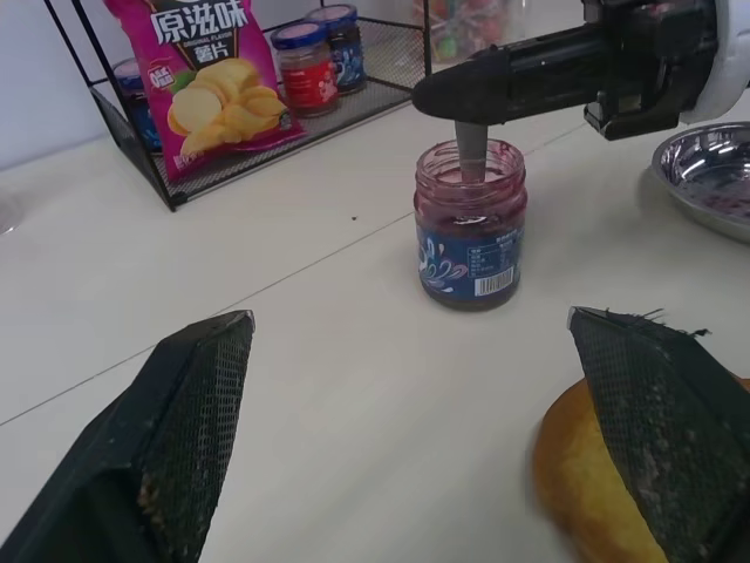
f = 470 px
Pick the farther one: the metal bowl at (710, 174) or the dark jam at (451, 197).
The metal bowl is farther.

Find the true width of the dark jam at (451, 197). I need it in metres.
It's about 0.053 metres across.

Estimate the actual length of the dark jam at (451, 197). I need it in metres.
It's 0.081 metres long.

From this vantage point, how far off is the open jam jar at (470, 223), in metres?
Depth: 0.222 metres.

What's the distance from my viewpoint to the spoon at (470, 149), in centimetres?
Around 22.9 centimetres.

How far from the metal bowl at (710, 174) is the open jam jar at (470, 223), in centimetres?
It's about 21.7 centimetres.

